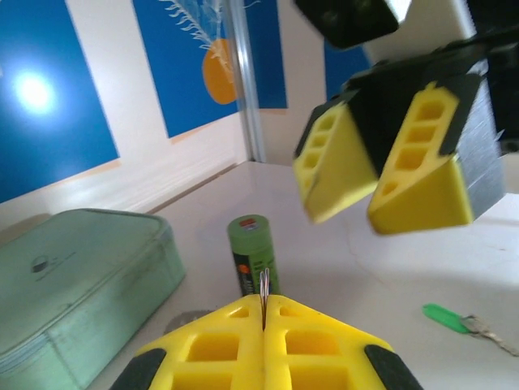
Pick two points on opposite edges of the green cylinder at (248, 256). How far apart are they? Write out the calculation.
Physical size ≈ 4.5 cm
Opposite edges: (234, 259), (273, 252)
Apparent size = √((273 − 234)² + (259 − 252)²) = 40 px
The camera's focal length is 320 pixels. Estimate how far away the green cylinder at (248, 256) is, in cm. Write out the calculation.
Depth = focal length × physical size ÷ apparent size = 320 × 4.5 ÷ 40 = 36.0 cm
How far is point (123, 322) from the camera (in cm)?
35.8
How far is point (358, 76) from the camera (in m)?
0.180
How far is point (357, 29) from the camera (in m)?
0.154
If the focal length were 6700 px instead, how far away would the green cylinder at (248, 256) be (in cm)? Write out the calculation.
Depth = focal length × physical size ÷ apparent size = 6700 × 4.5 ÷ 40 = 753.8 cm
